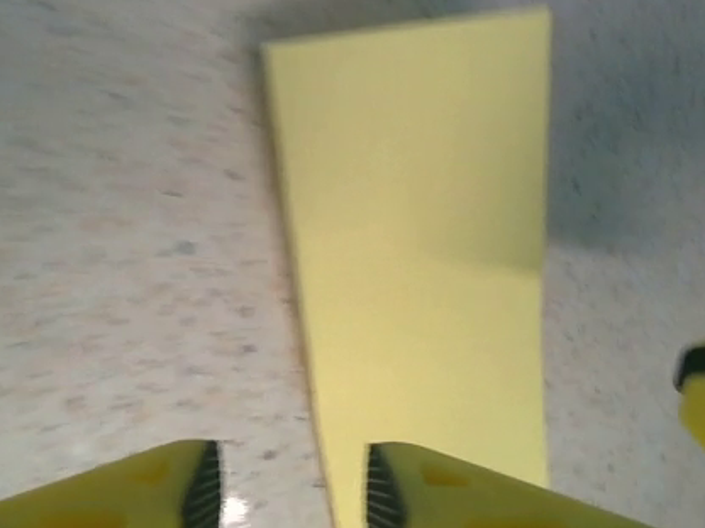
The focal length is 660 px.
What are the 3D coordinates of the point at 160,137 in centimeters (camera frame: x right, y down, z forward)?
(-5.4, -3.5, 17.9)

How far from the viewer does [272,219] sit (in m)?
0.20

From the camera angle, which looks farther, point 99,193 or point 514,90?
point 514,90

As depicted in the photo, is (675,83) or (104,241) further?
(675,83)

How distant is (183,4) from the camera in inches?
7.03

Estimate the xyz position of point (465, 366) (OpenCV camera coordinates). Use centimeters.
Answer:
(4.3, 3.9, 26.2)

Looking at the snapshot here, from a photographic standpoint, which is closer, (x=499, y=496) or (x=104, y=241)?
(x=499, y=496)

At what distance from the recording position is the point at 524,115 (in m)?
0.24

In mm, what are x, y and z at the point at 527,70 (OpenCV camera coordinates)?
(62, -69, 238)

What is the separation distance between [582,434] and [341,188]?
0.19m

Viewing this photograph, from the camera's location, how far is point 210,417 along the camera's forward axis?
0.653 feet

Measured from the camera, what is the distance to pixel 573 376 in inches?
12.46

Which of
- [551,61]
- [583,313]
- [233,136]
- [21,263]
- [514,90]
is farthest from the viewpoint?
[583,313]

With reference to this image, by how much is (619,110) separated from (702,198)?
9.4cm

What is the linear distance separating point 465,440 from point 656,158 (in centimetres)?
17.9

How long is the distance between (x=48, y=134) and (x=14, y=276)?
3.7cm

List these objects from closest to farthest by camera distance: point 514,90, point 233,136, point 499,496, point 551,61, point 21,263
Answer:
point 499,496, point 21,263, point 233,136, point 514,90, point 551,61

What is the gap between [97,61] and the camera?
165mm

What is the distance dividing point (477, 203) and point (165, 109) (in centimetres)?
11.8

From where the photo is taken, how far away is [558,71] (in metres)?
0.29

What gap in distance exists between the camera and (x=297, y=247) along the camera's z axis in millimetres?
210

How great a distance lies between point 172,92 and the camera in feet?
0.59

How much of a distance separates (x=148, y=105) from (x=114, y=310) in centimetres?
5.7
